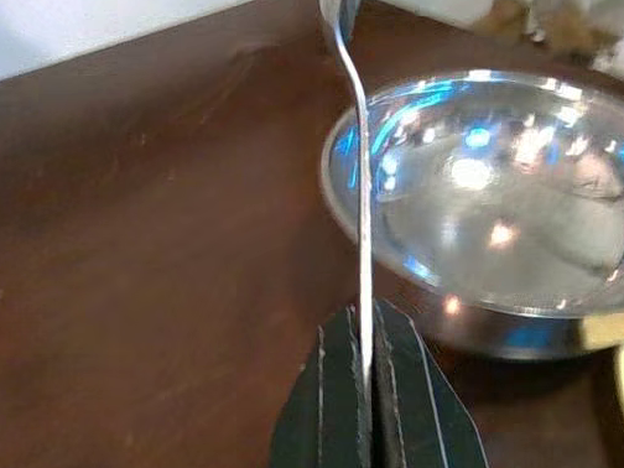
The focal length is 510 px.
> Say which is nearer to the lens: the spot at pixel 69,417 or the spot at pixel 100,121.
spot at pixel 69,417
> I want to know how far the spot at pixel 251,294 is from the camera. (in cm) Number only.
26.7
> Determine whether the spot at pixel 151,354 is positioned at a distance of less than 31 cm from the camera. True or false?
true
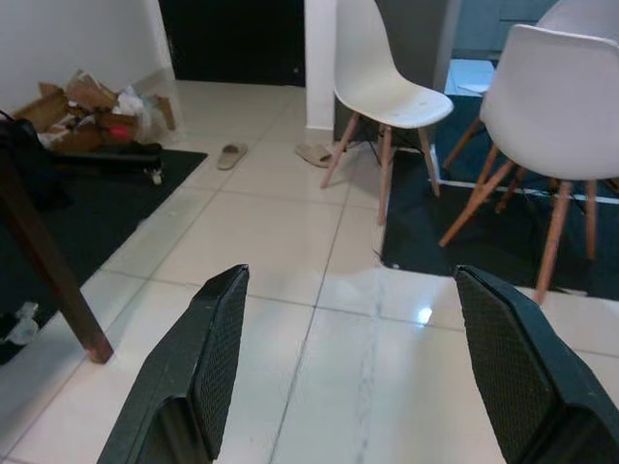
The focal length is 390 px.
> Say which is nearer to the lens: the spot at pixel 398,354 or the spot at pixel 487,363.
spot at pixel 487,363
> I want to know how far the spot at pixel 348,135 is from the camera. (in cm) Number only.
144.5
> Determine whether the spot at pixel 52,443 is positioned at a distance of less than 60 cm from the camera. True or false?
false
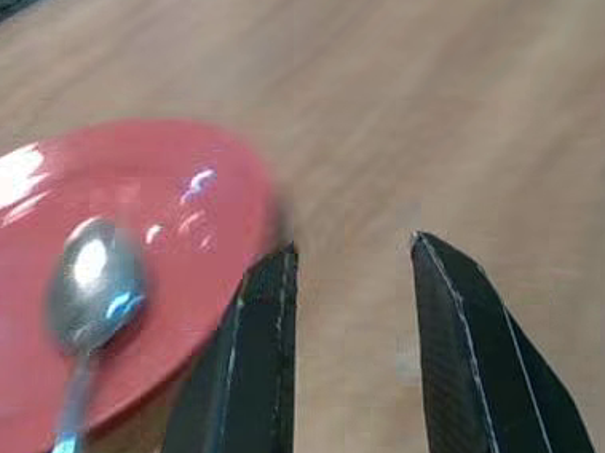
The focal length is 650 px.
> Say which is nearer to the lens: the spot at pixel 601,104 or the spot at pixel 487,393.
spot at pixel 487,393
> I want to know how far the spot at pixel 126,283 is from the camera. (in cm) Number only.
25.7
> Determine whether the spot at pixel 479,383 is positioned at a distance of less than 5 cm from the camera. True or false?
false
